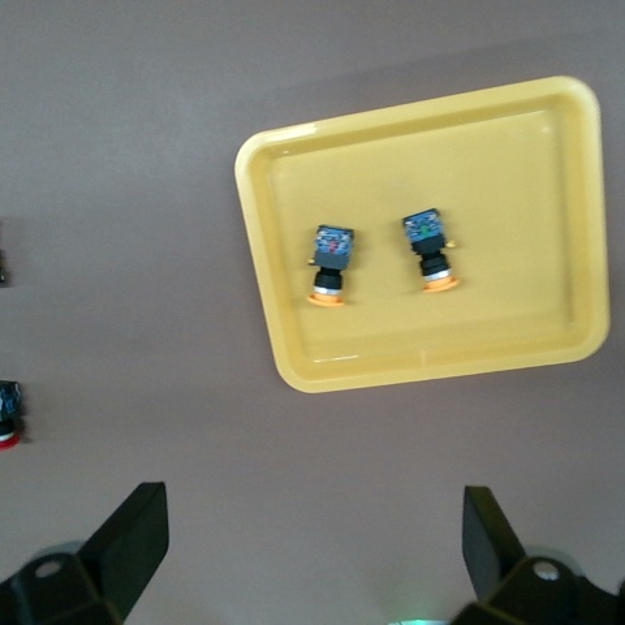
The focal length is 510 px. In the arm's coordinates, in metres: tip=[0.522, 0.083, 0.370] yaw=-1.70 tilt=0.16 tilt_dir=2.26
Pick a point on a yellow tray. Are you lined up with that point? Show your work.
Yellow tray: at (503, 156)
Going straight down, the gripper lands at: (380, 289)
Offset right in the image ≈ 0.117 m
Offset up in the image ≈ 0.131 m
Image right, in the arm's axes = (cos(yaw), sin(yaw)) = (cos(-1.70), sin(-1.70)) = (-0.129, -0.992)
Image up, in the arm's axes = (-sin(yaw), cos(yaw)) = (0.992, -0.129)
Move = offset right * image right + offset up * image up = 0.117 * (-0.129, -0.992) + 0.131 * (0.992, -0.129) = (0.115, -0.133) m
Goal = tip + move = (0.522, 0.083) + (0.115, -0.133) = (0.637, -0.050) m
Length of the move = sqrt(0.115^2 + (-0.133)^2) = 0.176 m
Lined up (within 0.02 m)? 0.176 >= 0.02, so no
